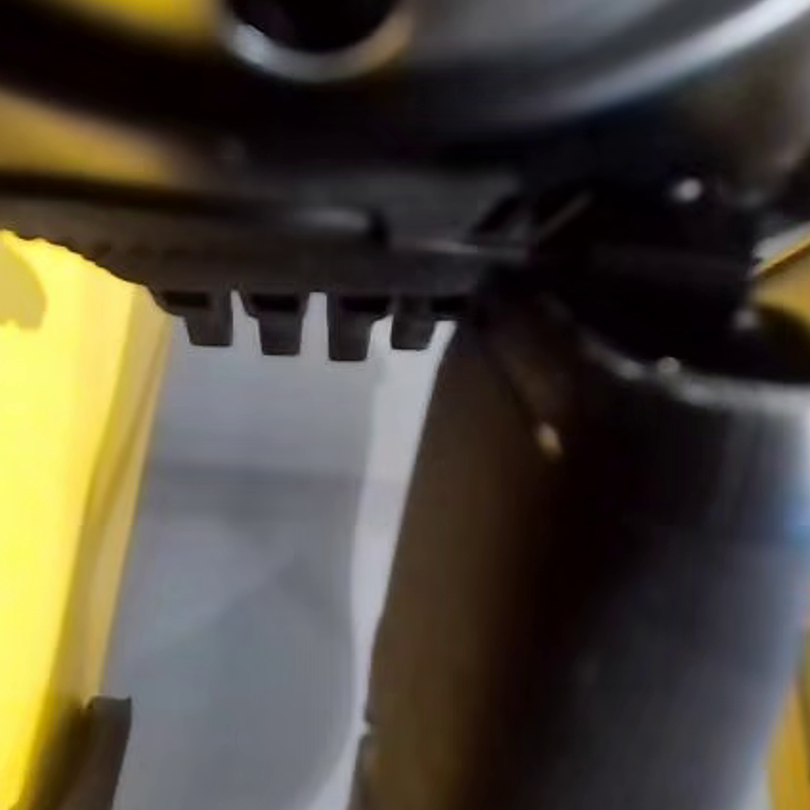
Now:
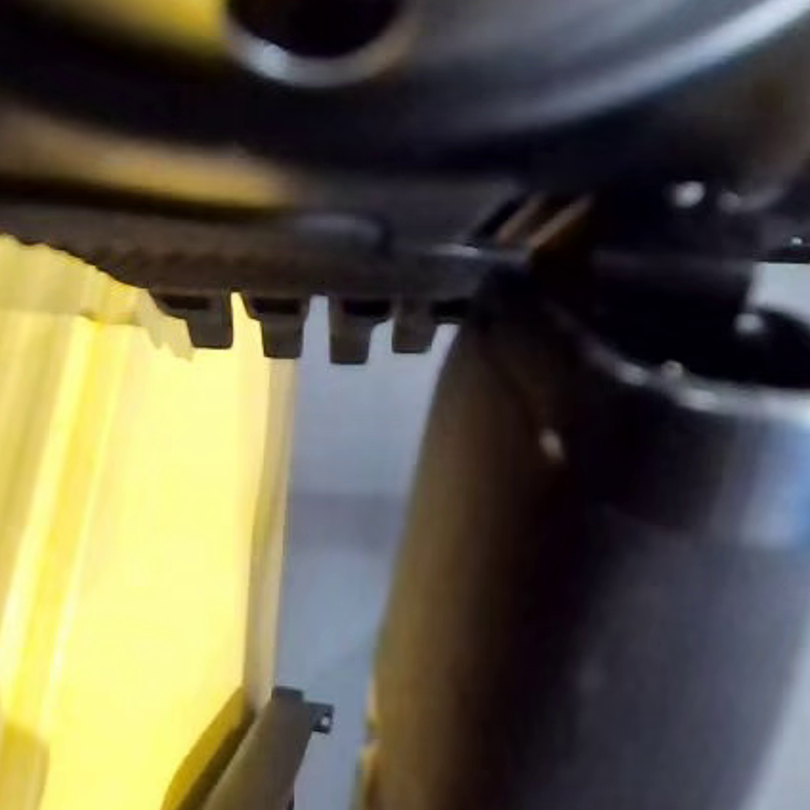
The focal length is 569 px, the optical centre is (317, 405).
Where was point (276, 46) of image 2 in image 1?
moved
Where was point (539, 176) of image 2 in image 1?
on the gripper
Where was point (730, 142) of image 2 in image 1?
on the gripper
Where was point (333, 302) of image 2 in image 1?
on the gripper
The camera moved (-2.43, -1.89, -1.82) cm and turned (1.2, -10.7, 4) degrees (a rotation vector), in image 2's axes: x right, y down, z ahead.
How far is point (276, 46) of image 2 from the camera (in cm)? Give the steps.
In image 1: it moved, so can't triangulate
Estimated depth ≈ 4.3 cm
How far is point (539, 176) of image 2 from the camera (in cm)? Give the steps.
In image 1: it moves with the camera, so can't triangulate
Estimated depth ≈ 4.7 cm
